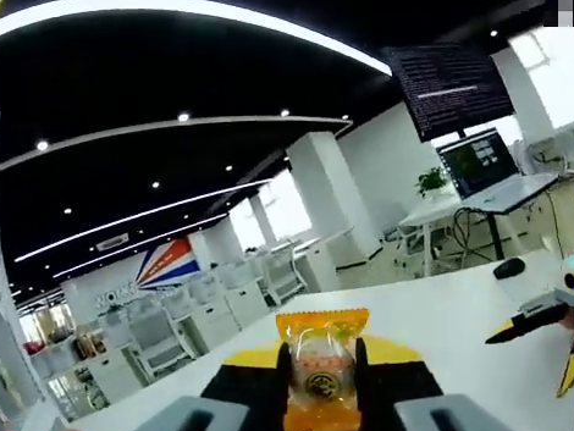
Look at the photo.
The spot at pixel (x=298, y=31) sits 1744 millimeters from the camera.
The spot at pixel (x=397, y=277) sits 2922 millimeters from the camera.
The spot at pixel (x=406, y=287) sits 808 millimeters from the camera.
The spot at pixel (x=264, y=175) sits 5954 millimeters from the camera.
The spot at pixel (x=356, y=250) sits 4355 millimeters from the camera.
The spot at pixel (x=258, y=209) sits 6177 millimeters from the camera.
